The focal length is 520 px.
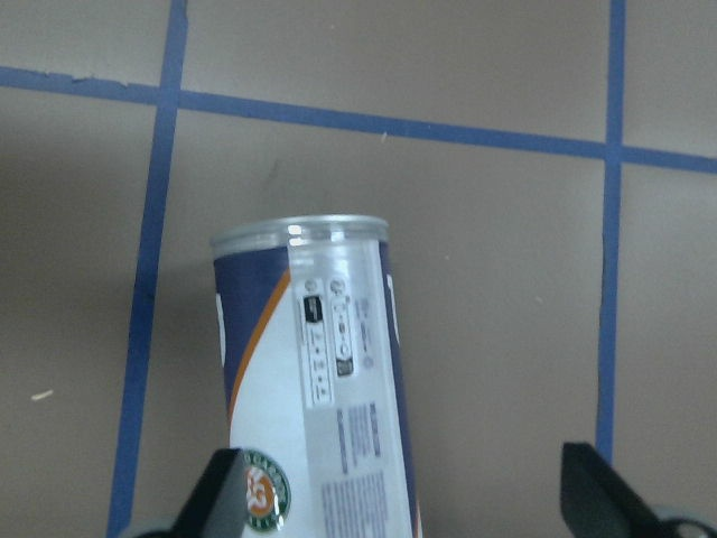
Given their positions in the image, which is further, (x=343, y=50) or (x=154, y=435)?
(x=343, y=50)

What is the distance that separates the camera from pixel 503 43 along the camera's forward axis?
0.939 ft

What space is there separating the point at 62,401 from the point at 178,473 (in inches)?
2.48

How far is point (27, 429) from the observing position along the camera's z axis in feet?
0.777

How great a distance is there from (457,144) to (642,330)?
143mm

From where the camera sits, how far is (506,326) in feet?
0.895

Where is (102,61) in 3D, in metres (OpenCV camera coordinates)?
(-0.127, -0.104, 0.255)

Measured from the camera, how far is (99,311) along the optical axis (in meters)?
0.245

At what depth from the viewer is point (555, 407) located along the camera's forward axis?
0.273m

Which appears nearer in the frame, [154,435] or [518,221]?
[154,435]

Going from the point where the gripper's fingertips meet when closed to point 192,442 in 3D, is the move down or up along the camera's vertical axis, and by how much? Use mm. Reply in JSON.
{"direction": "down", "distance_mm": 23}

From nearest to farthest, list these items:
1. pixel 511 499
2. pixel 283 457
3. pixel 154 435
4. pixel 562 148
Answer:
pixel 283 457 < pixel 154 435 < pixel 511 499 < pixel 562 148

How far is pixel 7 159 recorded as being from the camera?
0.245m

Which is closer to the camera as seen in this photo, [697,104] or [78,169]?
[78,169]

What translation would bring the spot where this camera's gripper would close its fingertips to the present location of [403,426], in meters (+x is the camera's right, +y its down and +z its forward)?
(0.005, 0.004, 0.046)

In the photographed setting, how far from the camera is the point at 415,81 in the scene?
0.277 meters

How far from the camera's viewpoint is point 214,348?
252mm

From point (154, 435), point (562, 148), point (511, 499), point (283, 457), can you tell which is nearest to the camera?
point (283, 457)

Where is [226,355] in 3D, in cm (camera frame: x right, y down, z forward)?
(-5.0, 3.2, 19.6)

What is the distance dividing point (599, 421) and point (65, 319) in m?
0.273

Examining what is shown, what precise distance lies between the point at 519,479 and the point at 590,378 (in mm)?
65

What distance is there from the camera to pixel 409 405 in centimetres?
26.2

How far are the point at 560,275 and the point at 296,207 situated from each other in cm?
14.5

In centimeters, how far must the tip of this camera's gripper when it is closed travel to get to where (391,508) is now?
4.3

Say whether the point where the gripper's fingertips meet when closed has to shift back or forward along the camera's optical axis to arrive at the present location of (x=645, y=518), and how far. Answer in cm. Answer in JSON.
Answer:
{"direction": "back", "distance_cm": 5.1}

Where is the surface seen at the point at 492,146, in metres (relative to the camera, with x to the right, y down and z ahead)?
(0.071, -0.067, 0.280)

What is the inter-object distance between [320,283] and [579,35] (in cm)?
22.2
